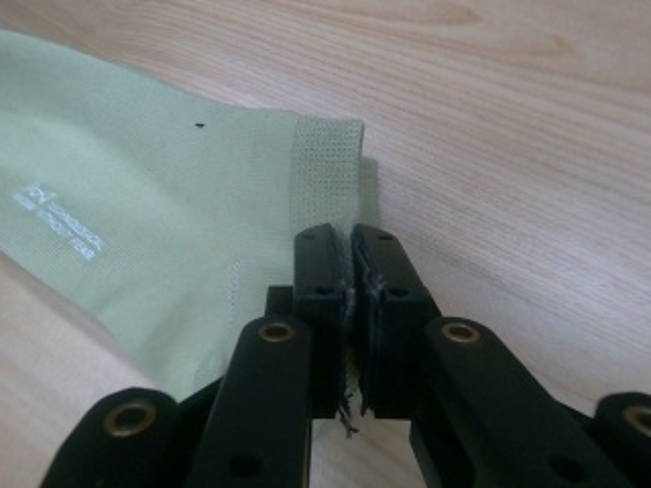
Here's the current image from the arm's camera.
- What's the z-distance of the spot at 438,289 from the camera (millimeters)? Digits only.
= 148
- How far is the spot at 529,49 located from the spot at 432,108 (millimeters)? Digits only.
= 44
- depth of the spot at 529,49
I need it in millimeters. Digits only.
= 170
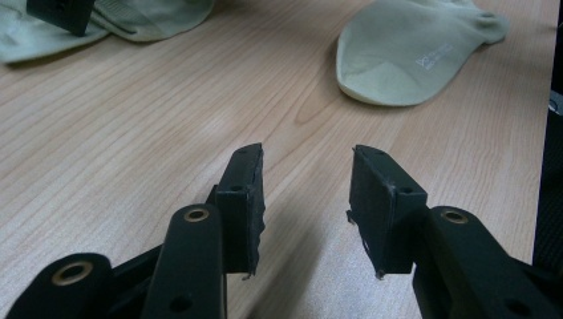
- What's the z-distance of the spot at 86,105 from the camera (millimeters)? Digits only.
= 135
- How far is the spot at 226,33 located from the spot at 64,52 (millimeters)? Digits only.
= 88
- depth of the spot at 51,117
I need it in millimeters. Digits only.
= 128
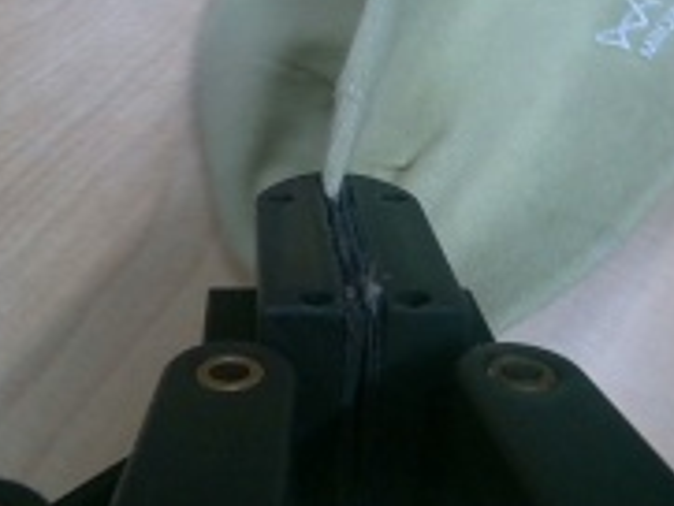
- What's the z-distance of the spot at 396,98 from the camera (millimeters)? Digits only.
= 130
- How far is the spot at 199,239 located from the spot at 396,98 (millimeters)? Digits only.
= 41
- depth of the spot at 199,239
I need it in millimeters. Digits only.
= 139
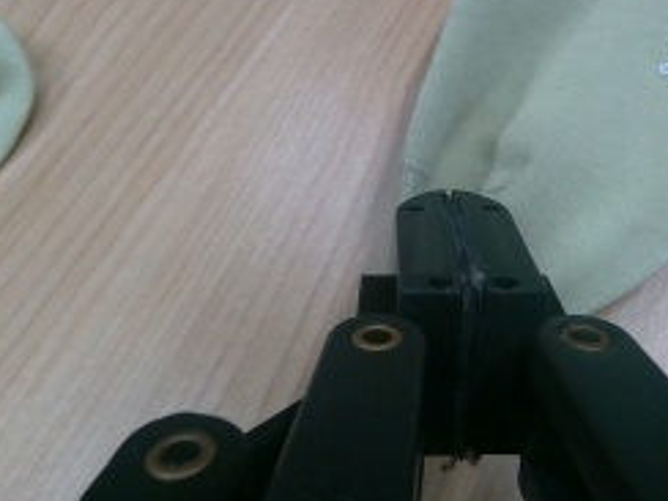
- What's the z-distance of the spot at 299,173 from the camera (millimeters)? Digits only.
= 130
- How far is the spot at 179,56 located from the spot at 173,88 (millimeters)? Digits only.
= 11
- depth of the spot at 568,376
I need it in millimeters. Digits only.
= 63
